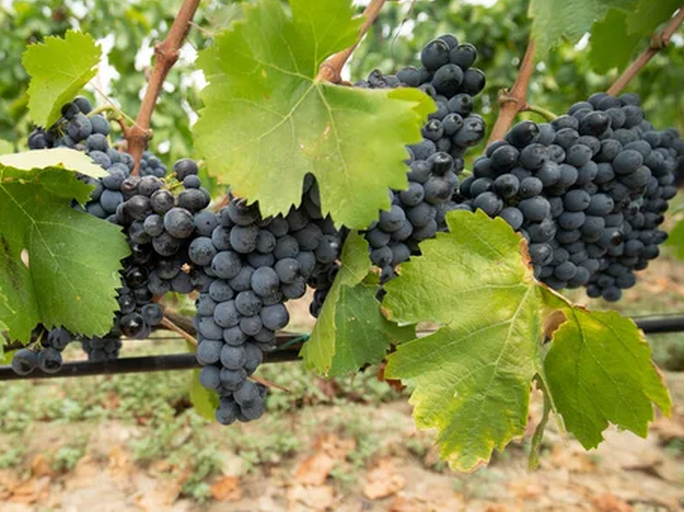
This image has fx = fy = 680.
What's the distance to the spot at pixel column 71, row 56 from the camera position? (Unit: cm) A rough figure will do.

I'd say 44 centimeters.

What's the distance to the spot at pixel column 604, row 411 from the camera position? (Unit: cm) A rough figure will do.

I'd say 43 centimeters.

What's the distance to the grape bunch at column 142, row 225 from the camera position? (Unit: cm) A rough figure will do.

I'd say 40 centimeters.

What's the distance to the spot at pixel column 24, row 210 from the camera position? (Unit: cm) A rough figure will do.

I'd say 41 centimeters.

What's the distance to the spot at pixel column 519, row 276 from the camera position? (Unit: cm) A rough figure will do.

I'd say 41 centimeters.

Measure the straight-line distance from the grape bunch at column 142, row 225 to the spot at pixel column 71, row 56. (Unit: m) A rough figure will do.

Roughly 0.13 meters.

